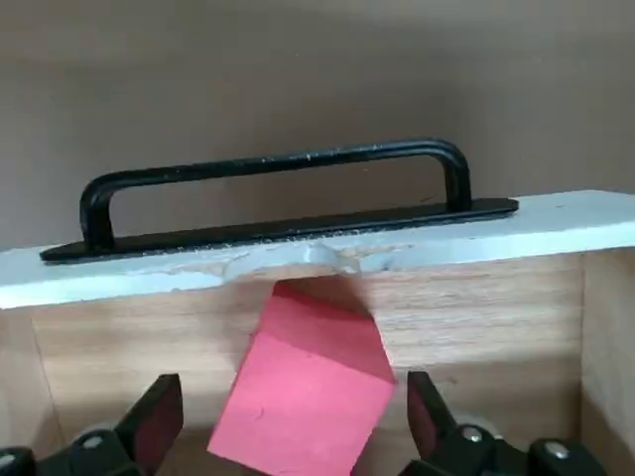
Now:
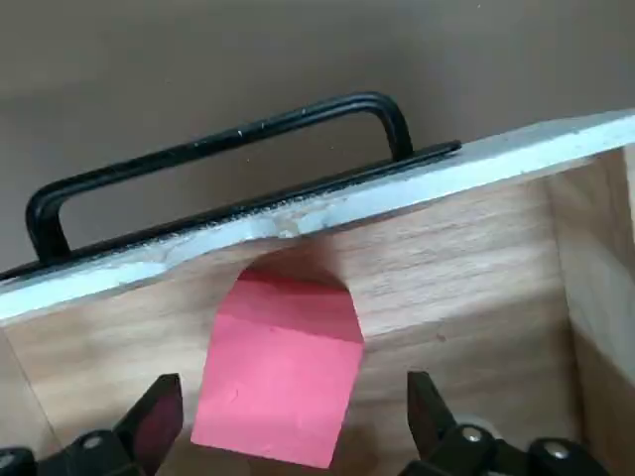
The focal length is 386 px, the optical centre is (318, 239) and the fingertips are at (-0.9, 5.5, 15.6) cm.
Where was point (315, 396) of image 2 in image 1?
[338, 427]
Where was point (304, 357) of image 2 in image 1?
[336, 388]
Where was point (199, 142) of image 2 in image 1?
[267, 158]
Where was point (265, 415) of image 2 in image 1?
[286, 438]
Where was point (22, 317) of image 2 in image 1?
[65, 305]
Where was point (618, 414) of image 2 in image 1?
out of view
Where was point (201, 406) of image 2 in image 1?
[224, 418]
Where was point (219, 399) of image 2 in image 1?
[244, 414]
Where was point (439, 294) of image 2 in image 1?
[458, 338]
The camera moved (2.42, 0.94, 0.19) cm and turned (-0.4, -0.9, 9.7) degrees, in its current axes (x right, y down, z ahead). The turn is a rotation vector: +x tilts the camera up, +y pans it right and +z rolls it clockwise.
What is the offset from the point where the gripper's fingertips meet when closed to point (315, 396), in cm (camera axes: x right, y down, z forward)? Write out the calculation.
Same point in image 1: (338, 427)
Lens distortion: small
With the camera's turn undone = (338, 427) rotated by (0.4, 0.9, -9.7) degrees = (375, 417)
Parallax in x = 375 − 315 = 60 px
Pixels from centre = 375 − 318 = 57 px
Depth = (focal length × move right − pixels from centre × move ahead) / parallax = (386 × 2.42 − 57 × 0.19) / 60 = (934.12 − 10.83) / 60 = 923.29 / 60 = 15.4 cm
Right of the camera = (x − centre x) × depth / focal length = (315 − 318) × 15.4 / 386 = -0.1 cm
Down from the camera = (y − centre y) × depth / focal length = (396 − 239) × 15.4 / 386 = 6.3 cm
From the fingertips = (right, down, depth) − fingertips = (-0.1, 6.3, 15.4) − (-0.9, 5.5, 15.6) = (0.8, 0.8, -0.2) cm
Between the fingers? yes
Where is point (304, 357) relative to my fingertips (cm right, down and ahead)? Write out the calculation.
Same point in image 1: (336, 388)
Lens distortion: small
With the camera's turn undone = (336, 388) rotated by (0.4, 0.9, -9.7) degrees = (367, 379)
Parallax in x = 367 − 304 = 63 px
Pixels from centre = 367 − 318 = 49 px
Depth = (focal length × move right − pixels from centre × move ahead) / parallax = (386 × 2.42 − 49 × 0.19) / 63 = (934.12 − 9.31) / 63 = 924.81 / 63 = 14.7 cm
Right of the camera = (x − centre x) × depth / focal length = (304 − 318) × 14.7 / 386 = -0.5 cm
Down from the camera = (y − centre y) × depth / focal length = (357 − 239) × 14.7 / 386 = 4.5 cm
From the fingertips = (right, down, depth) − fingertips = (-0.5, 4.5, 14.7) − (-0.9, 5.5, 15.6) = (0.4, -1.0, -0.9) cm
Between the fingers? maybe
